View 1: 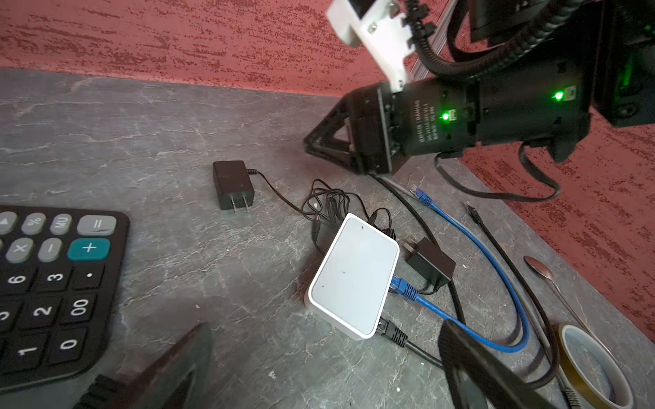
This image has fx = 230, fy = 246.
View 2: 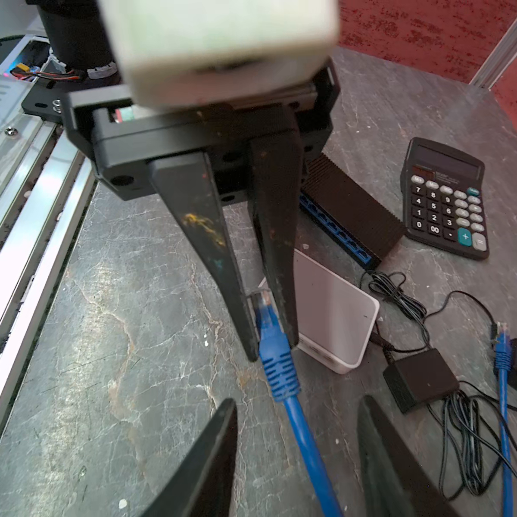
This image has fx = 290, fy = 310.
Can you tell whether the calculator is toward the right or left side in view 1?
Left.
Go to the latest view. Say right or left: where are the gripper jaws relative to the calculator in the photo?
Left.
